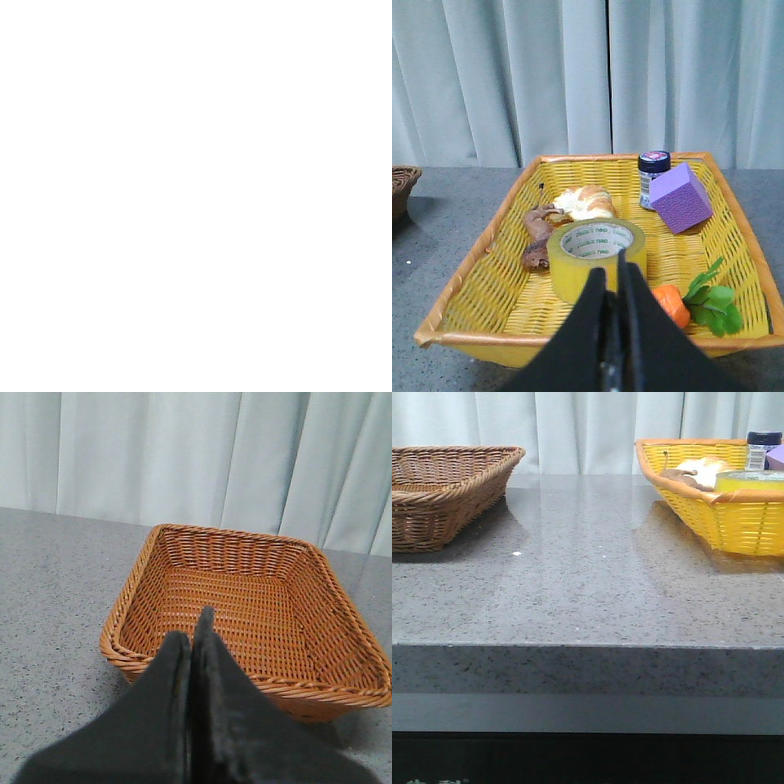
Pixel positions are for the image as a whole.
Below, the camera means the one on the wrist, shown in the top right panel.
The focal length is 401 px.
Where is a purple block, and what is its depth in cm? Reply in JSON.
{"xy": [681, 198], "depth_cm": 51.1}
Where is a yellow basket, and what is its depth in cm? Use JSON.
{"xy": [472, 270], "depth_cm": 39.7}
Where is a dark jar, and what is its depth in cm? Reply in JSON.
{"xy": [650, 177], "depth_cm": 57.8}
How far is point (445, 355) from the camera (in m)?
0.380
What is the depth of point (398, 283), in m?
0.485
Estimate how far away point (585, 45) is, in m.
0.705
